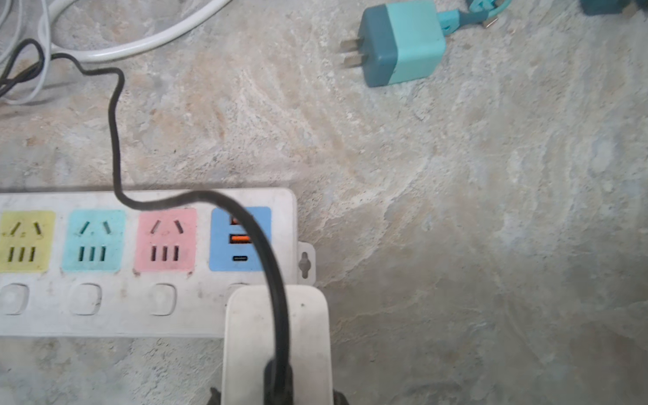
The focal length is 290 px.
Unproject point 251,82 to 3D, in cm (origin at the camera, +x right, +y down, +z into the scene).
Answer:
(-5.5, -8.1, 22.3)

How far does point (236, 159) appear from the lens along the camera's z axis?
20.3 centimetres

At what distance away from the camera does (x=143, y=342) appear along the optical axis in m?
0.16

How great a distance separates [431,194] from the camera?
0.21 m

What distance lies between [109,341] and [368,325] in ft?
0.53

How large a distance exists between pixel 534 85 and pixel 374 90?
0.11 m

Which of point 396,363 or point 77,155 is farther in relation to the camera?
point 77,155

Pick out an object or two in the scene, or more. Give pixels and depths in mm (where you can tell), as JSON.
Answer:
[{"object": "black cable", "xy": [115, 134]}, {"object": "power strip", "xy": [81, 315], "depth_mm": 134}, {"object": "blue USB panel", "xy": [239, 237]}]

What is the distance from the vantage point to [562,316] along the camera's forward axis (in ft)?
0.62

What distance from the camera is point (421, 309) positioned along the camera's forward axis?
182mm

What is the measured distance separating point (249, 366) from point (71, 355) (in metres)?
0.16

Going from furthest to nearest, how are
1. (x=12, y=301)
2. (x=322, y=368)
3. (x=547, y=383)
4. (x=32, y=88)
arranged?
(x=32, y=88)
(x=547, y=383)
(x=12, y=301)
(x=322, y=368)

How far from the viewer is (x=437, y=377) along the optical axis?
170 millimetres

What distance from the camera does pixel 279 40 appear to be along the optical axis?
23.6 cm

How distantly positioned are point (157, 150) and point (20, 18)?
16.6cm

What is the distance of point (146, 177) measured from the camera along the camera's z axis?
193mm

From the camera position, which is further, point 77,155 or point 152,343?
point 77,155

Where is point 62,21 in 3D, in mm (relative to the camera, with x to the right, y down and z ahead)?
(-212, -137, 228)
